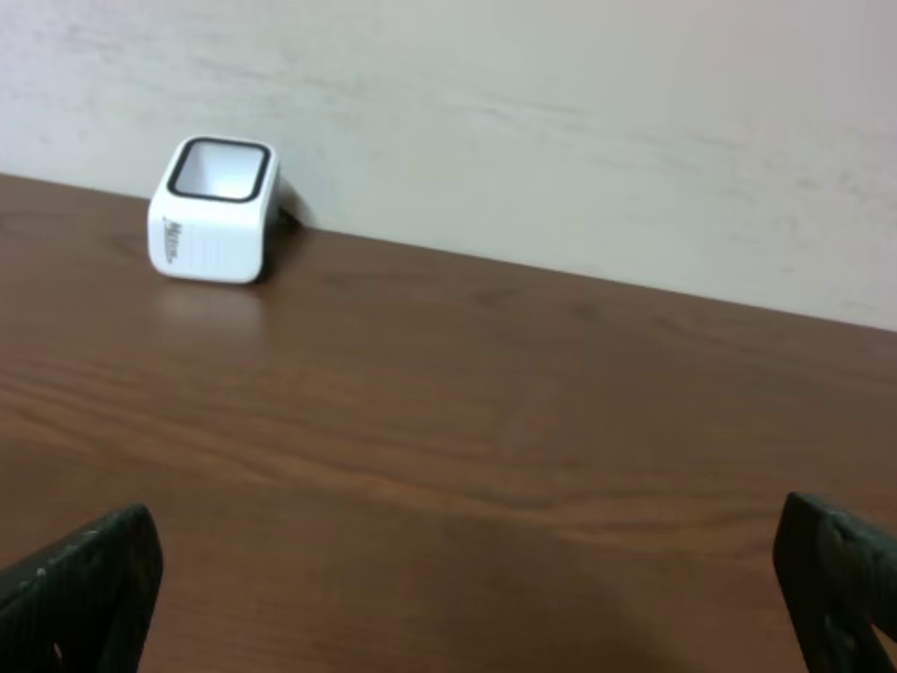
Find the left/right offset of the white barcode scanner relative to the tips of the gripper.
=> Left: 189 mm
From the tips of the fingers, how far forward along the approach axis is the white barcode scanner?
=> 384 mm
